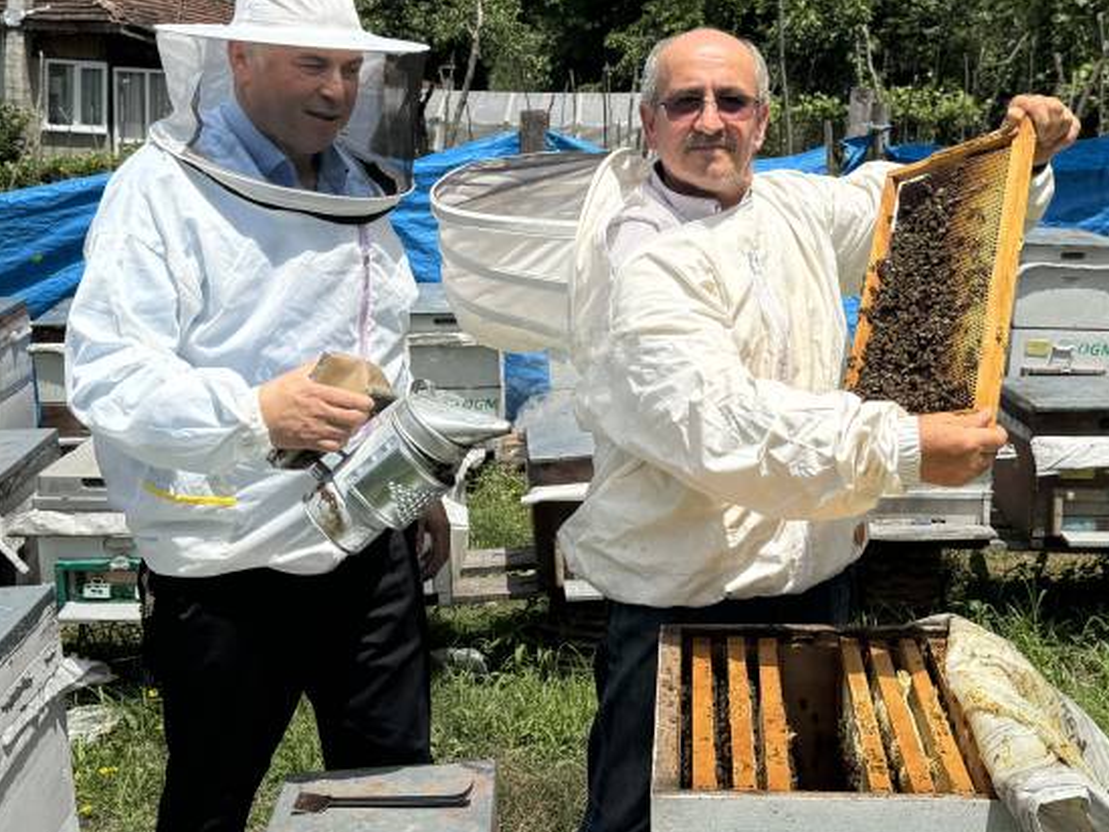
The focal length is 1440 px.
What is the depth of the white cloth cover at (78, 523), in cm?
437.9
